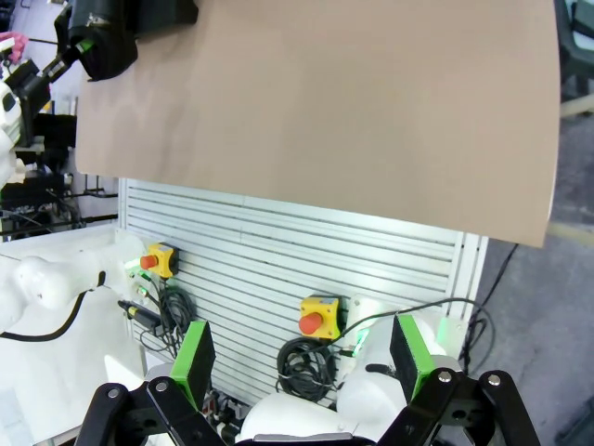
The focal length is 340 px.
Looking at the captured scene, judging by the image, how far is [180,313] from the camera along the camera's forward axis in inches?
35.95

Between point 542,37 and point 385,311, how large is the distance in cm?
57.2

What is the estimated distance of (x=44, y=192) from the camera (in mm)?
2440

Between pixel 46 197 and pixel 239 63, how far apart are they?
2.914 metres

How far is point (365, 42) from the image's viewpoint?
1.515 feet

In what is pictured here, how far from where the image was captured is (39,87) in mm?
390

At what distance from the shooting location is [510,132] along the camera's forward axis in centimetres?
39.0

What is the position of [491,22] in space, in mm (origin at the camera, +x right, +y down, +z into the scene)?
(281, -300, 367)

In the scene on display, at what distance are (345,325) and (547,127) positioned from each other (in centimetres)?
53.6

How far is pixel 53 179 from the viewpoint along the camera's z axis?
254.9 centimetres

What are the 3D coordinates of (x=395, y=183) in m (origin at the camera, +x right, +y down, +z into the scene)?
(0.143, -0.067, 0.480)

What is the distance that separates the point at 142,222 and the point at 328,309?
65.4 cm

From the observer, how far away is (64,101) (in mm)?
2606

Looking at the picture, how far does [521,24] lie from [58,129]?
7.447 feet

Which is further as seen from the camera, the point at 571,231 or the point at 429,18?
the point at 571,231

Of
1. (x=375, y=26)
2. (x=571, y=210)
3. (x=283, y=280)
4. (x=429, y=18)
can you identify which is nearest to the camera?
(x=429, y=18)

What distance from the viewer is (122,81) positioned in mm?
742

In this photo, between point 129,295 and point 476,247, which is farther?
point 129,295

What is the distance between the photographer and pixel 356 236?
0.662 metres

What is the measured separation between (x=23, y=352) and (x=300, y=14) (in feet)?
6.415

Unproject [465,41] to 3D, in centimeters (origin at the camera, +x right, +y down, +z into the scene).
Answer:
(24.1, -27.1, 39.3)

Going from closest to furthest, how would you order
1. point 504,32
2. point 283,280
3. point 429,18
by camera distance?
point 504,32 → point 429,18 → point 283,280
